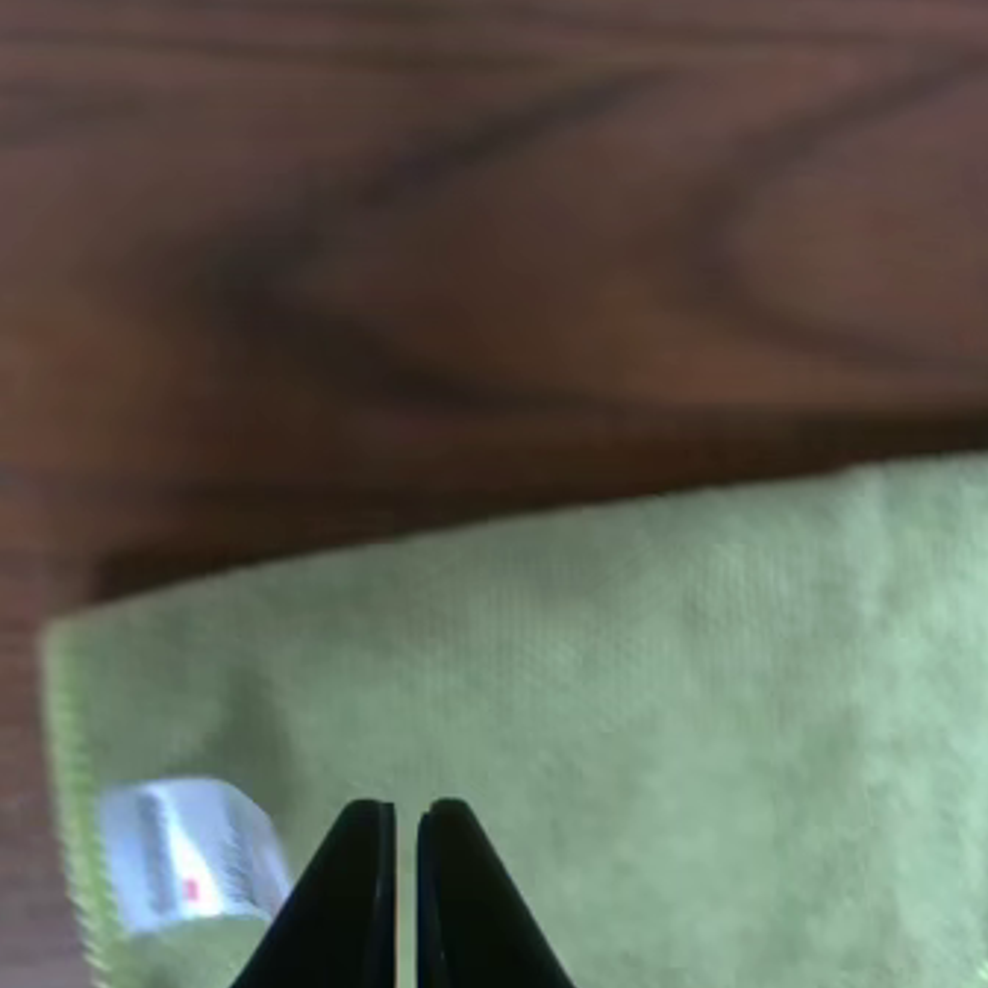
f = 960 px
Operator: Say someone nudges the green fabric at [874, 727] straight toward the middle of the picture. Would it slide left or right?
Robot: left
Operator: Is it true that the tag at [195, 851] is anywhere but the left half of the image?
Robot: no
